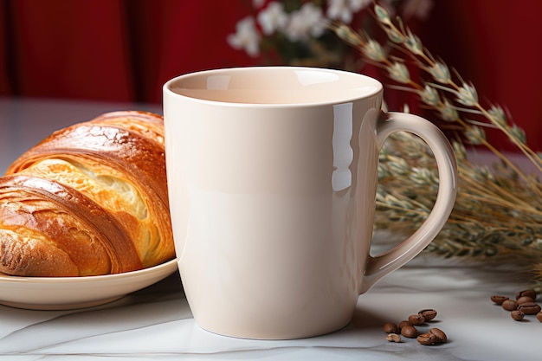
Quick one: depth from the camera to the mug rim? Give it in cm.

49.6 centimetres

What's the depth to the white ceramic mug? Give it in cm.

44.2 centimetres

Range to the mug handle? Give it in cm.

46.8 centimetres

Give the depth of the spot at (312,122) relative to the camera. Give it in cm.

43.6 centimetres

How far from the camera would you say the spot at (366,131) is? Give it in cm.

45.4 centimetres

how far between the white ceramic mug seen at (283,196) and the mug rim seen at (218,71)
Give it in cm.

7.7 centimetres

